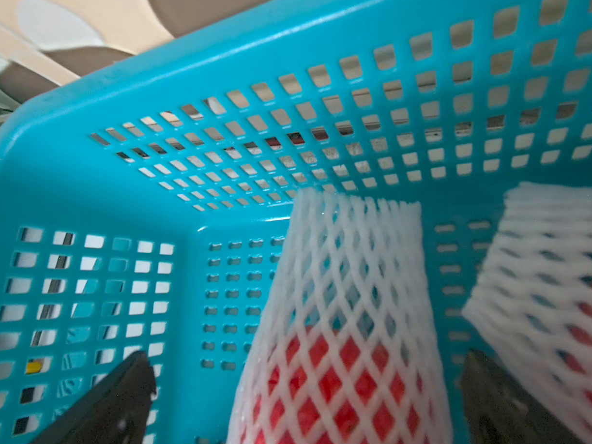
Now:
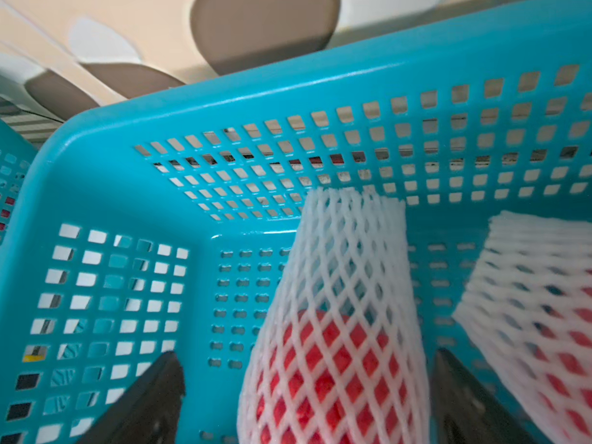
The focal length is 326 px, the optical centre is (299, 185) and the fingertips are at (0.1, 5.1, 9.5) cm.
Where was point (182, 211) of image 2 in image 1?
[159, 203]
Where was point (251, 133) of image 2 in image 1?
[214, 109]
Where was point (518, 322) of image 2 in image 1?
[544, 320]
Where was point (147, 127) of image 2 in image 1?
[99, 110]
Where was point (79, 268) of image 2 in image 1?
[45, 274]
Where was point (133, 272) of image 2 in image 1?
[110, 273]
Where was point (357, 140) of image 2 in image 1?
[339, 108]
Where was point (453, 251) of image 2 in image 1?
[464, 231]
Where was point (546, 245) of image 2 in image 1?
[579, 223]
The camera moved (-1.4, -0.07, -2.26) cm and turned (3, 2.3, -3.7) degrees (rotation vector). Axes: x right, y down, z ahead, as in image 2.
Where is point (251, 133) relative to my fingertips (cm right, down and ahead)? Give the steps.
In image 1: (214, 109)
Lens distortion: small
With the camera's turn undone = (214, 109) rotated by (-3, -2.3, 3.7) degrees = (205, 120)
Parallax in x = 205 − 251 = -46 px
Pixels from centre = 205 − 299 = -94 px
Depth = (focal length × move right − pixels from centre × move ahead) ÷ parallax = (326 × (-1.4) − (-94) × (-2.26)) ÷ (-46) = (-456.4 − 212.44) ÷ (-46) = -668.84 ÷ (-46) = 14.5 cm
Right of the camera = (x − centre x) × depth ÷ focal length = (251 − 299) × 14.5 ÷ 326 = -2.1 cm
Down from the camera = (y − centre y) × depth ÷ focal length = (133 − 185) × 14.5 ÷ 326 = -2.3 cm
Offset = (right, down, depth) − fingertips = (-2.1, -2.3, 14.5) − (0.1, 5.1, 9.5) = (-2.2, -7.4, 5.0) cm
Would closing now pinch that exact spot? no
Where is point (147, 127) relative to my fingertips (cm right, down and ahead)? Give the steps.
In image 1: (99, 110)
Lens distortion: small
With the camera's turn undone = (99, 110) rotated by (-3, -2.3, 3.7) degrees = (88, 113)
Parallax in x = 88 − 147 = -59 px
Pixels from centre = 88 − 299 = -211 px
Depth = (focal length × move right − pixels from centre × move ahead) ÷ parallax = (326 × (-1.4) − (-211) × (-2.26)) ÷ (-59) = (-456.4 − 476.86) ÷ (-59) = -933.26 ÷ (-59) = 15.8 cm
Right of the camera ≈ -7.4 cm
Down from the camera ≈ -2.6 cm
Offset = (right, down, depth) − fingertips = (-7.4, -2.6, 15.8) − (0.1, 5.1, 9.5) = (-7.5, -7.7, 6.3) cm
Would closing now pinch that exact spot? no
